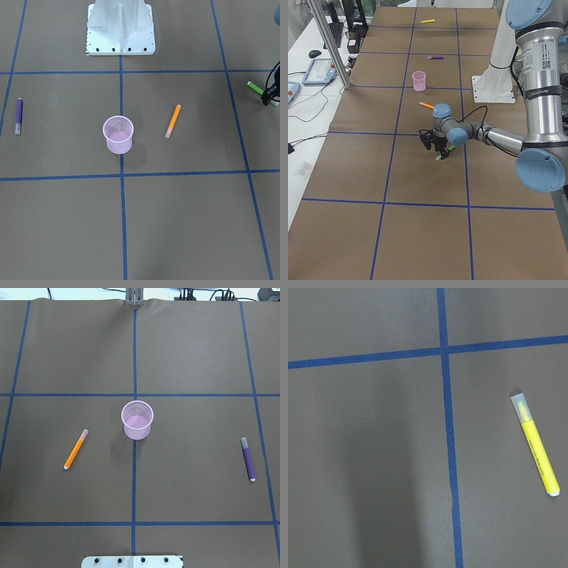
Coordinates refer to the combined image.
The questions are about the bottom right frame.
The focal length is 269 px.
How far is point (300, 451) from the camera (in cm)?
36.8
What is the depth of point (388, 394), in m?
0.36
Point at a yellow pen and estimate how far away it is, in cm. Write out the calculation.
Location: (536, 445)
Opposite edges: (516, 394), (555, 495)
Size in the image = sqrt((555 - 516)^2 + (495 - 394)^2) = 108 px
Real size ≈ 13.4 cm
Depth = focal length * real size / size in the image = 269 * 13.4 / 108 = 33.4 cm
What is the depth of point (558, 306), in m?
0.34
